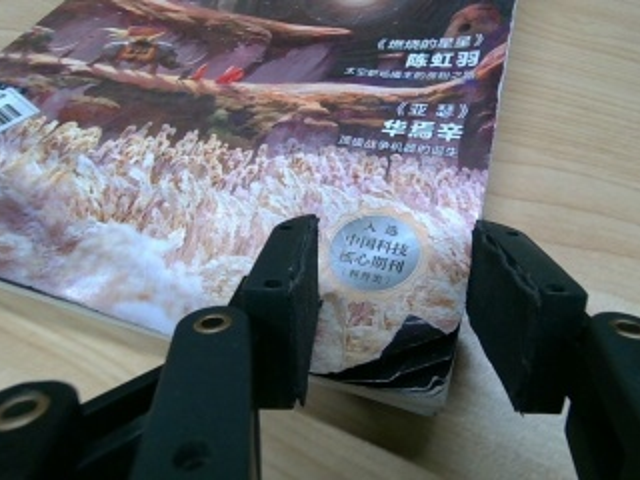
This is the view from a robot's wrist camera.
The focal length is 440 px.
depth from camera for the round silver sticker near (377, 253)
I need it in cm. 10.2
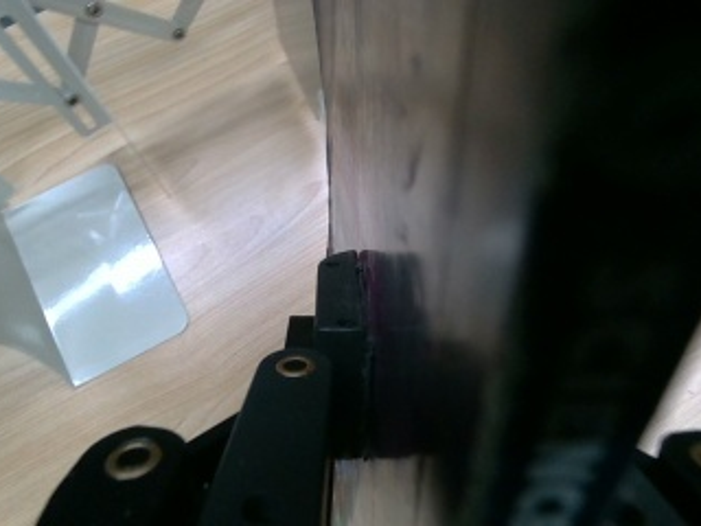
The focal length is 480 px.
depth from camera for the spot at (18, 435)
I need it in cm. 28.9
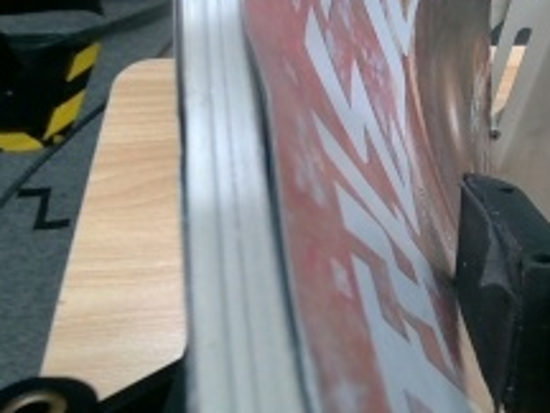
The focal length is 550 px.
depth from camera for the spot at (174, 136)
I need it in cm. 36.3
